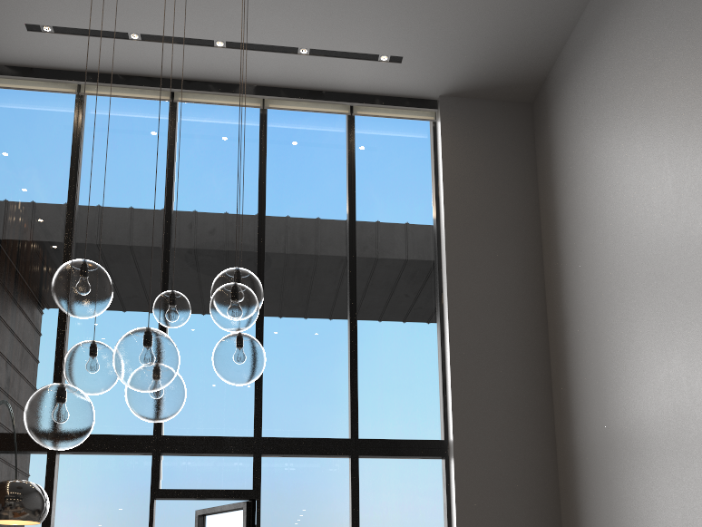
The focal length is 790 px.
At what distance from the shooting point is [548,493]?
6752 mm

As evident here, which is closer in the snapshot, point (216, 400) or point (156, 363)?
point (156, 363)

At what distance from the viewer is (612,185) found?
633cm

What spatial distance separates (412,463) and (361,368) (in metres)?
0.99

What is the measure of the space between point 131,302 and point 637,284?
4332mm

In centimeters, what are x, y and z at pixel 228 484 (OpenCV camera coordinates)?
(-108, 190, 671)

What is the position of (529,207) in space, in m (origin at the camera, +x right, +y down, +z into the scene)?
(1.73, -0.53, 7.91)

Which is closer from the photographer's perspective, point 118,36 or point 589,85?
point 589,85

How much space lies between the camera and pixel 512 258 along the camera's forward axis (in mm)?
7659

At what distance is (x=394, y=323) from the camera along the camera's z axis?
7.53 metres

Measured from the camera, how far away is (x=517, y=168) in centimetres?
808

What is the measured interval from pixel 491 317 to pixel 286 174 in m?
2.42

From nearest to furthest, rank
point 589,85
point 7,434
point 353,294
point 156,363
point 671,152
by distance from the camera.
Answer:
point 156,363 < point 671,152 < point 7,434 < point 589,85 < point 353,294

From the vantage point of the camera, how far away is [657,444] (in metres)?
5.21

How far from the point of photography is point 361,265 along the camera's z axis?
773 cm

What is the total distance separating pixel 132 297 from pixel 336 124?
268 cm

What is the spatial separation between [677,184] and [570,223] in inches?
69.4

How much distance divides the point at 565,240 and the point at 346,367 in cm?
227

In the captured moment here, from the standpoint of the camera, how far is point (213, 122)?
8154 millimetres

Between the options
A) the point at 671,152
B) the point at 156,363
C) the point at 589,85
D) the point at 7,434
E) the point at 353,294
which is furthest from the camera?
the point at 353,294

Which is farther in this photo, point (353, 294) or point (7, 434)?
point (353, 294)

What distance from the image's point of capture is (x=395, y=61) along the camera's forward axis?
7.84 meters

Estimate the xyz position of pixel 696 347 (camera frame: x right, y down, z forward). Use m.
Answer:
(2.14, 0.51, 4.88)
